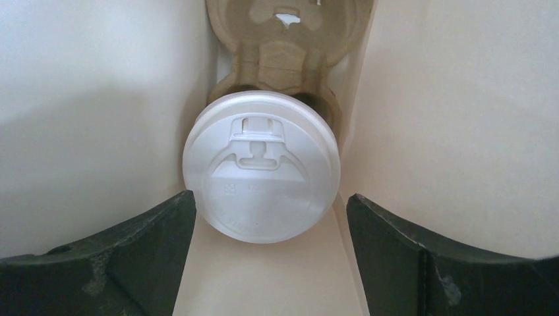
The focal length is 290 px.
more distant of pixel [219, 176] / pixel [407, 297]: Pixel [219, 176].
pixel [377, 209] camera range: 110 millimeters.
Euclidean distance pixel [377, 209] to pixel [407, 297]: 36 millimeters.
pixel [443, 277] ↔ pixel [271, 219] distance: 93 millimeters.
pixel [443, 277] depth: 64 millimeters.
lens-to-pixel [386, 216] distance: 104 millimeters.
